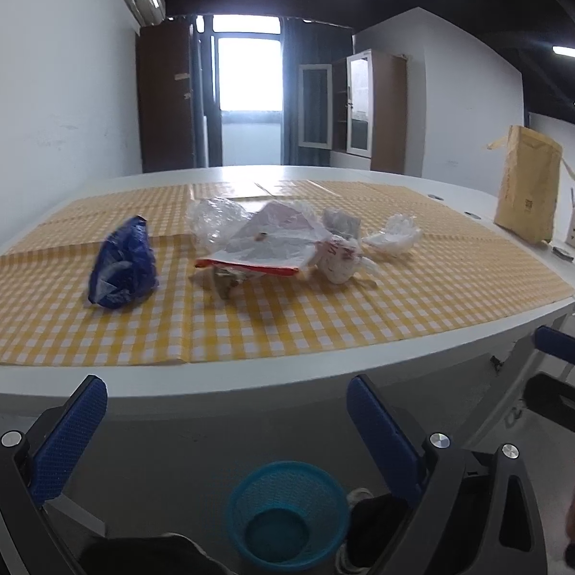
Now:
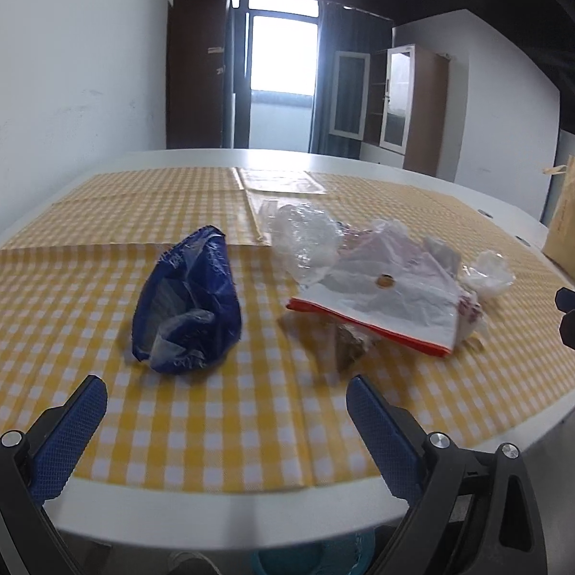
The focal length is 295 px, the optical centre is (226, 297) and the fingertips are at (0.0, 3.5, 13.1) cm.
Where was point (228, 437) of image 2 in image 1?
[138, 337]
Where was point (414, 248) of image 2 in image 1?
[290, 212]
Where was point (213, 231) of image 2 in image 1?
[140, 219]
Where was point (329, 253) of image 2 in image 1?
[235, 231]
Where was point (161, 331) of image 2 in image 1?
[100, 276]
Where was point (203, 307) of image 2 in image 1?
[126, 260]
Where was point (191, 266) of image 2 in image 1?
[123, 240]
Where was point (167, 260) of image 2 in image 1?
[110, 240]
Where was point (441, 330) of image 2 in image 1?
[297, 259]
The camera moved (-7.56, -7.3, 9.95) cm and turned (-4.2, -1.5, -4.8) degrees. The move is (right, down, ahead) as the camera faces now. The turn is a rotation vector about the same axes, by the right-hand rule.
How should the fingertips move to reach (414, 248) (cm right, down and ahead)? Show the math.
Match in image 1: (290, 212)
Lens distortion: too large to triangulate
Estimated depth ≈ 22.1 cm
Right of the camera ≈ 16.6 cm
Down from the camera ≈ -4.3 cm
Offset = (right, down, depth) − fingertips = (16.6, -4.3, 22.1) − (0.0, 3.5, 13.1) = (16.6, -7.8, 9.0) cm
If I closed now, would that point be between the fingertips? no
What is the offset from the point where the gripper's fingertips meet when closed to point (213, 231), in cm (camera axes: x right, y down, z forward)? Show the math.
Match in image 1: (140, 219)
Lens distortion: too large to triangulate
Estimated depth ≈ 22.0 cm
Right of the camera = (x − centre x) × depth ÷ focal length = (213 − 226) × 22.0 ÷ 295 = -1.0 cm
Down from the camera = (y − centre y) × depth ÷ focal length = (231 − 297) × 22.0 ÷ 295 = -4.9 cm
Offset = (right, down, depth) − fingertips = (-1.0, -4.9, 22.0) − (0.0, 3.5, 13.1) = (-1.0, -8.4, 8.9) cm
If I closed now, would that point be between the fingertips? no
